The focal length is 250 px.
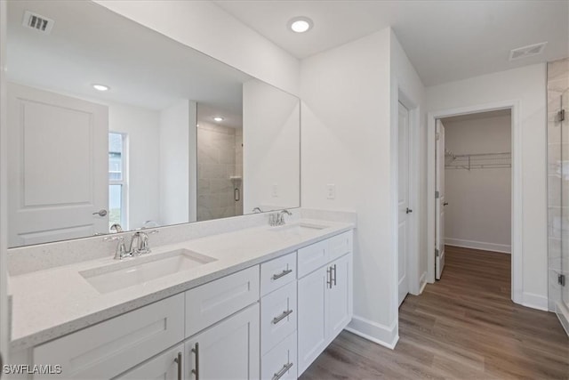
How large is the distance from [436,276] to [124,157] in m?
3.47

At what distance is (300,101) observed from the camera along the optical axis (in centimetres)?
240

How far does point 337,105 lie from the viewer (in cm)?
216

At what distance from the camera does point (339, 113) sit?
214 centimetres

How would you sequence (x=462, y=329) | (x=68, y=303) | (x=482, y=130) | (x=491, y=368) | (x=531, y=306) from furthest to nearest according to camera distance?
(x=482, y=130) → (x=531, y=306) → (x=462, y=329) → (x=491, y=368) → (x=68, y=303)

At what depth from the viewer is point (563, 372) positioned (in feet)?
5.33

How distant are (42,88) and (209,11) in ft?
3.41

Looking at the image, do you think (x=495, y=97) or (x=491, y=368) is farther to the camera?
(x=495, y=97)

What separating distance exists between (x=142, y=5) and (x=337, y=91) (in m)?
1.46

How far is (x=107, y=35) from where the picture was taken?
1234 mm

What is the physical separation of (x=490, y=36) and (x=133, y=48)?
2595 mm

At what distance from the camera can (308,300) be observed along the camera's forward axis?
153cm

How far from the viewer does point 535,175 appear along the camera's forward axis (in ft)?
8.18

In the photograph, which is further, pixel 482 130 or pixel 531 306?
pixel 482 130

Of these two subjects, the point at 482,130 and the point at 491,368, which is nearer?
the point at 491,368

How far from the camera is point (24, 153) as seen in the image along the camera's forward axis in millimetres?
1012

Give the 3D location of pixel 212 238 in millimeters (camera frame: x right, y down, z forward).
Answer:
(-460, 309, 1630)

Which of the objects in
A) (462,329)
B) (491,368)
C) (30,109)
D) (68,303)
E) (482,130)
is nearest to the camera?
(68,303)

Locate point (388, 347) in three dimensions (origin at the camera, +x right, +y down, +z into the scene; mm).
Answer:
(766, 1164, 1875)

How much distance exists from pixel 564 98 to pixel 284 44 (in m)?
2.53

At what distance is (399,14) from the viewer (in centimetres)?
174

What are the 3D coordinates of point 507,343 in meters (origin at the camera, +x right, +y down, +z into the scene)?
(1.68, 1.16, 1.91)

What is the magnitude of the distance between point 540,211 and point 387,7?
2.44m
